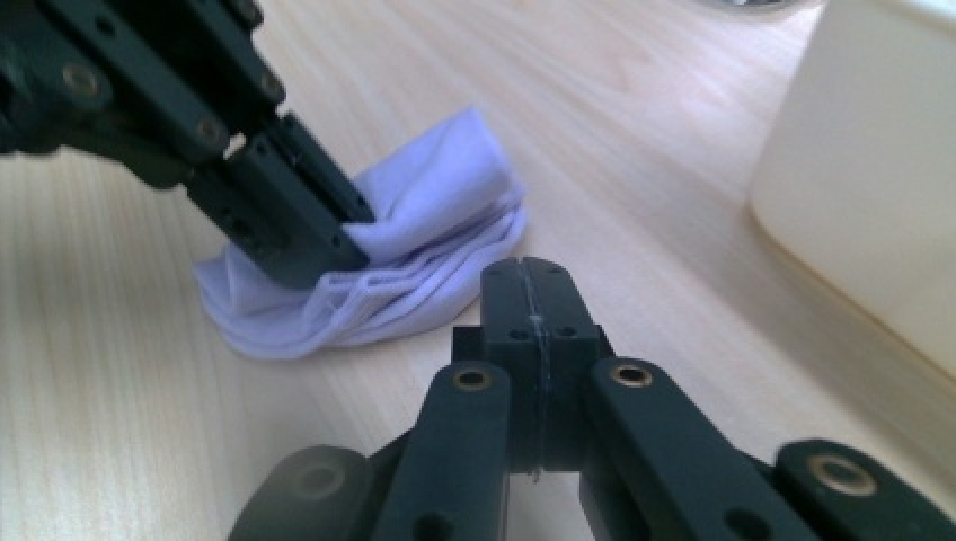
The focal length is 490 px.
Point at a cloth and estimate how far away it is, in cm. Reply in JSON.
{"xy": [443, 192], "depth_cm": 12.7}
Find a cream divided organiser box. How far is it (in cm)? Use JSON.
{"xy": [855, 176], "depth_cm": 11.5}
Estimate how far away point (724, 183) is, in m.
0.166
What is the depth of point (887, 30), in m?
0.094
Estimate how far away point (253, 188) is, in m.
0.109
